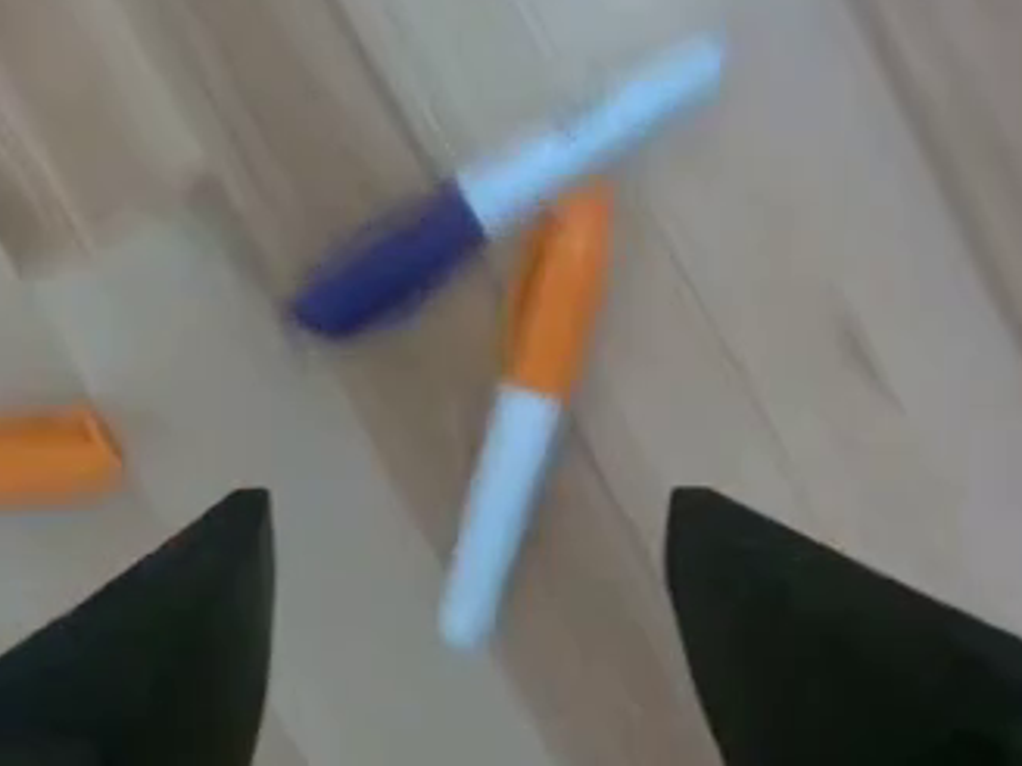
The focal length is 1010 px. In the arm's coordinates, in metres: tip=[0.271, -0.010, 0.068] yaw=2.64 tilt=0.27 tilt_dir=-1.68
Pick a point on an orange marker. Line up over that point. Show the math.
Orange marker: at (525, 406)
Going straight down, the gripper lands at: (477, 399)
Offset right in the image ≈ 0.008 m
Offset up in the image ≈ 0.001 m
Image right, in the arm's axes = (cos(yaw), sin(yaw)) = (cos(2.64), sin(2.64)) = (-0.877, 0.481)
Image up, in the arm's axes = (-sin(yaw), cos(yaw)) = (-0.481, -0.877)
Move = offset right * image right + offset up * image up = 0.008 * (-0.877, 0.481) + 0.001 * (-0.481, -0.877) = (-0.007, 0.003) m
New position = tip + move = (0.271, -0.010) + (-0.007, 0.003) = (0.264, -0.007) m
Length of the move = sqrt((-0.007)^2 + 0.003^2) = 0.008 m
Lined up already (within 0.02 m)? 0.008 < 0.02, so yes
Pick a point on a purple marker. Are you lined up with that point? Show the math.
Purple marker: at (434, 235)
Going straight down, the gripper lands at: (477, 399)
Offset right in the image ≈ -0.008 m
Offset up in the image ≈ 0.031 m
Image right, in the arm's axes = (cos(yaw), sin(yaw)) = (cos(2.64), sin(2.64)) = (-0.877, 0.481)
Image up, in the arm's axes = (-sin(yaw), cos(yaw)) = (-0.481, -0.877)
Move = offset right * image right + offset up * image up = -0.008 * (-0.877, 0.481) + 0.031 * (-0.481, -0.877) = (-0.008, -0.031) m
New position = tip + move = (0.271, -0.010) + (-0.008, -0.031) = (0.263, -0.041) m
Length of the move = sqrt((-0.008)^2 + (-0.031)^2) = 0.032 m
Lined up (within 0.02 m)? 0.032 >= 0.02, so no
